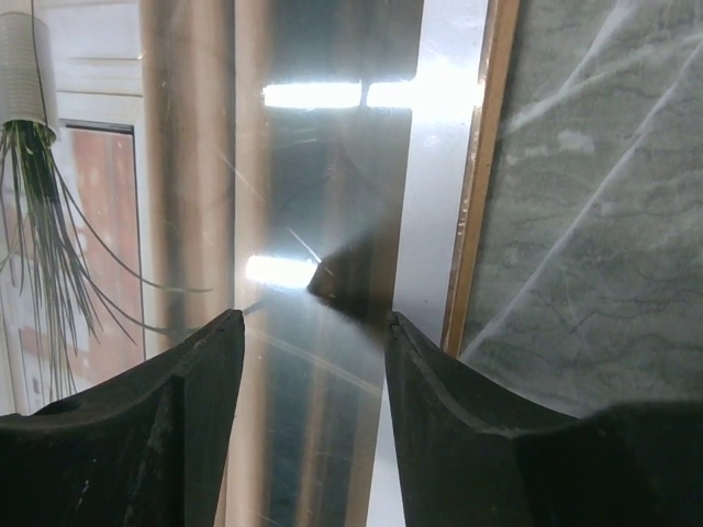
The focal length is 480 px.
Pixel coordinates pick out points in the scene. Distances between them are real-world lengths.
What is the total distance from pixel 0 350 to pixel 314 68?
0.258 metres

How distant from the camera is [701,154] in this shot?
0.372ft

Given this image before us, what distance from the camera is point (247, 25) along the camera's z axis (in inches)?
6.00

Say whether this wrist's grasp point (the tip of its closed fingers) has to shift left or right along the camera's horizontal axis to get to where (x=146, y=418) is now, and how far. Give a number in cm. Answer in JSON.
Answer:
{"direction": "left", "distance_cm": 1.9}

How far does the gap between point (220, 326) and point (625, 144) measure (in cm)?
11.1

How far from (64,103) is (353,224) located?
0.470 feet

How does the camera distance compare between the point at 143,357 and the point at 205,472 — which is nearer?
the point at 205,472

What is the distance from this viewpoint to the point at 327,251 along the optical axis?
15.8cm

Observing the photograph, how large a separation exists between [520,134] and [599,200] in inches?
1.04

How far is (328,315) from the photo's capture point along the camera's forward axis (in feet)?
0.537

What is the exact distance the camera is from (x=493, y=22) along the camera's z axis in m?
0.123

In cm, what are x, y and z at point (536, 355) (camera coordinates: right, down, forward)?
(5.4, 2.7, 14.0)

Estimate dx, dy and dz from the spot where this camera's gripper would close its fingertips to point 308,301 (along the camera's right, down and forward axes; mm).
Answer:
(-3, -5, 17)

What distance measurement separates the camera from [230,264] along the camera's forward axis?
0.177 metres

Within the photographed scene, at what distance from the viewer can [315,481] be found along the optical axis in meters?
0.184

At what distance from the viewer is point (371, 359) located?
0.527 ft

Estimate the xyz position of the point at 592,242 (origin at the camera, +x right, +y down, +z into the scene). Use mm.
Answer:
(63, -6, 127)

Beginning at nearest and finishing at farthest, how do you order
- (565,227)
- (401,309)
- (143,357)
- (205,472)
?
(205,472), (565,227), (401,309), (143,357)

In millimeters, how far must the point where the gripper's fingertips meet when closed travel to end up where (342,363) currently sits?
25

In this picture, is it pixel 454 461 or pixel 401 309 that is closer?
pixel 454 461

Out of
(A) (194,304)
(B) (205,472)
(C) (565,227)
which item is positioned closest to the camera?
(B) (205,472)

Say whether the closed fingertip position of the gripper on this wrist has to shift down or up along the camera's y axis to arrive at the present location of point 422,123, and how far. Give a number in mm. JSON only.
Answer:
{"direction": "up", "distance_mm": 58}

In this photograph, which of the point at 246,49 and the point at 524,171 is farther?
the point at 246,49

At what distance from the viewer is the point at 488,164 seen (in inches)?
5.21

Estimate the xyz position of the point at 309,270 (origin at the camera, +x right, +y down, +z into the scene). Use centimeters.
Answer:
(-1.5, 0.2, 16.3)

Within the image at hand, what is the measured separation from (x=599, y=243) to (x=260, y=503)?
166 mm

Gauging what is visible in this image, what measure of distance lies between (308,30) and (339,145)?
36 mm
